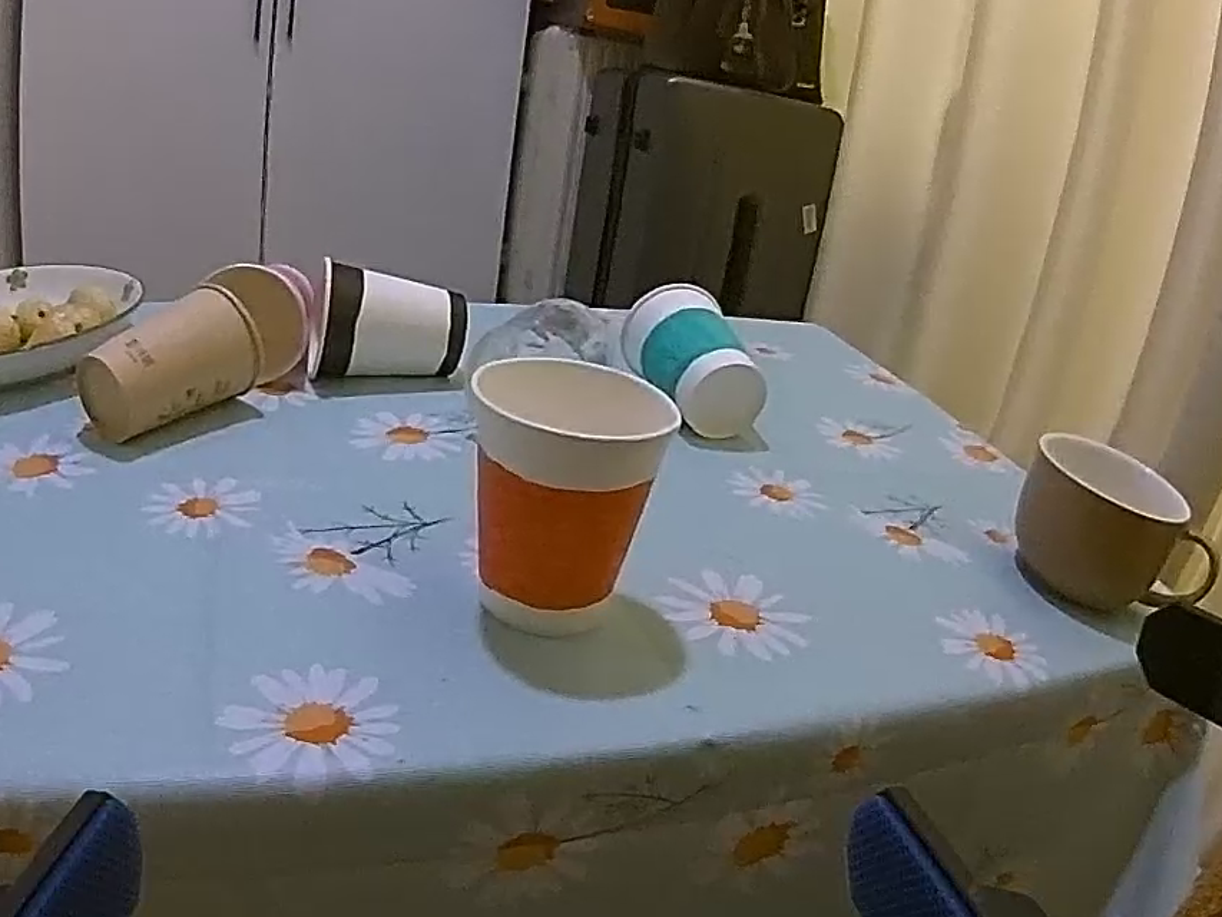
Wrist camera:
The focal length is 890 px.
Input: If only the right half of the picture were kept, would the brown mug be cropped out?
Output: No.
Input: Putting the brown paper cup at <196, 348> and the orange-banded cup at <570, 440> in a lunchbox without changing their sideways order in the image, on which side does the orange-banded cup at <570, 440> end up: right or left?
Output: Right.
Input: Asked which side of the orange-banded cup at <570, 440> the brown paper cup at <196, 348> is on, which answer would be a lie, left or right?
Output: Right.
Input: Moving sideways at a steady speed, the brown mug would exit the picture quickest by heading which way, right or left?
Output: Right.
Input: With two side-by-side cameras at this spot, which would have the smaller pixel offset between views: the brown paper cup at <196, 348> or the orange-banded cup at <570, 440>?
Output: The brown paper cup.
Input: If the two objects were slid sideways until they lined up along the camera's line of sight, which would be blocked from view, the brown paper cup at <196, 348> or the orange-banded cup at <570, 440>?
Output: The brown paper cup.
